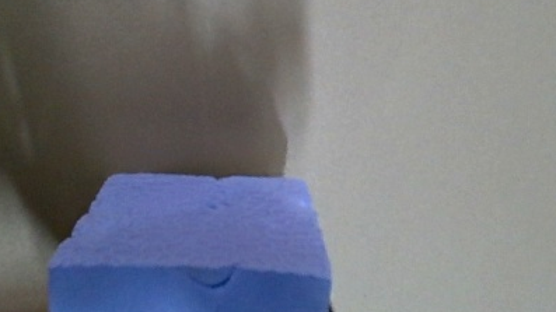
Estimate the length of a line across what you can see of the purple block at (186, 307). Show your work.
Actual size: about 5.7 cm
Endpoints: (49, 307), (328, 307)
Apparent size = 328 - 49 = 279 px
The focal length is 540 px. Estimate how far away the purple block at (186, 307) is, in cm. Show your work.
Distance from the camera = focal length * actual size / apparent size = 540 * 5.7 / 279 = 11.0 cm
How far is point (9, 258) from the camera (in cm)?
16.6
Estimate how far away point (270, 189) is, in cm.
15.7
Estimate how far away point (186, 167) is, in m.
0.166
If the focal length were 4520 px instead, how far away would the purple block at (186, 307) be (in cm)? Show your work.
Distance from the camera = focal length * actual size / apparent size = 4520 * 5.7 / 279 = 92.3 cm
